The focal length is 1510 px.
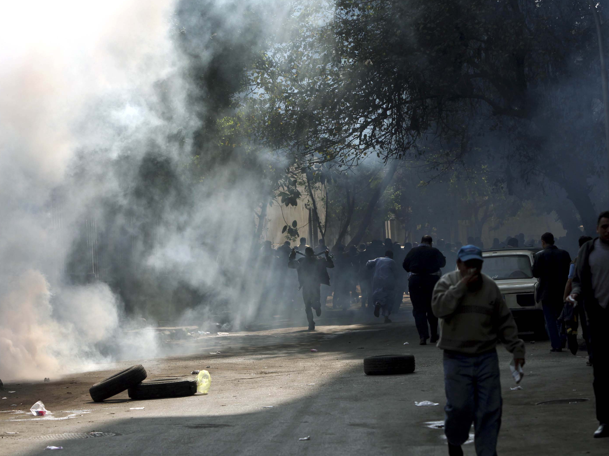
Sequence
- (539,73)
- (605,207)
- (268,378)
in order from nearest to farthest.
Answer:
1. (268,378)
2. (539,73)
3. (605,207)

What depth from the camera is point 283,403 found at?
15.0 meters

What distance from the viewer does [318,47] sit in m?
34.0

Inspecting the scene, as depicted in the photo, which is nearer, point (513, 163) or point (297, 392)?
point (297, 392)

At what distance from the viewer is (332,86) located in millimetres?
32852

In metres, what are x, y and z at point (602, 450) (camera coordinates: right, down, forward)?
(1.90, 1.42, 9.67)

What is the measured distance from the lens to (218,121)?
35.4m

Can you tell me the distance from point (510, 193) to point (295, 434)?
31385 millimetres

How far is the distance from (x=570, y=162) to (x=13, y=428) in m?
21.2

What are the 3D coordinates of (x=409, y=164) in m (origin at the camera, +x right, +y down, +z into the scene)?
(5.08, -3.07, 73.48)

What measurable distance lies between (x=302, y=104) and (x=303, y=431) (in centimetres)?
2187

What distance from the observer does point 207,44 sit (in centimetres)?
3124

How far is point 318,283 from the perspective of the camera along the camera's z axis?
32502mm

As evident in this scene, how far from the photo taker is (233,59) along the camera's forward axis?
33.6 metres

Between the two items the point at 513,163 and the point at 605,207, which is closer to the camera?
the point at 513,163

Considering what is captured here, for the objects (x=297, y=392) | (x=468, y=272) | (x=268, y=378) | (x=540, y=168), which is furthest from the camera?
(x=540, y=168)

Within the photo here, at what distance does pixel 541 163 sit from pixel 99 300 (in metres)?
10.6

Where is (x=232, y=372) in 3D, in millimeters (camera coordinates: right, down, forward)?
(-995, 1994, 20820)

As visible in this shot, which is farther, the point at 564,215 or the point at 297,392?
the point at 564,215

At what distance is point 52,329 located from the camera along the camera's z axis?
2295 cm

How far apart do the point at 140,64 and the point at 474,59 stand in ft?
30.4

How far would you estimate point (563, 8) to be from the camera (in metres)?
31.7

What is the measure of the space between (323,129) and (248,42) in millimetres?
2626
